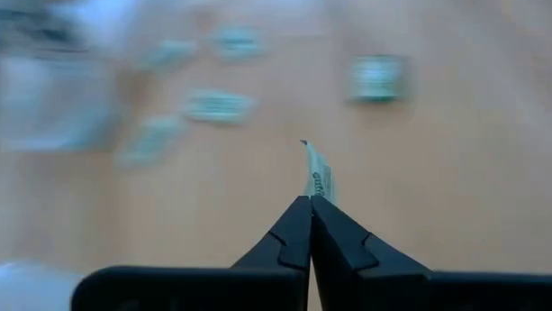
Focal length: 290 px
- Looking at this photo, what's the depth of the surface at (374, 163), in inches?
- 9.4 inches.
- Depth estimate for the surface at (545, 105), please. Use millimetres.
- 223 millimetres.
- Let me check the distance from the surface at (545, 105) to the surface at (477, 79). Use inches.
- 1.9 inches.
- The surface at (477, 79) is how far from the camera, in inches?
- 9.6 inches.
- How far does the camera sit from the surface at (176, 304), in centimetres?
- 3.5 centimetres.
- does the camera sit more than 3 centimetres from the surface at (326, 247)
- Yes.
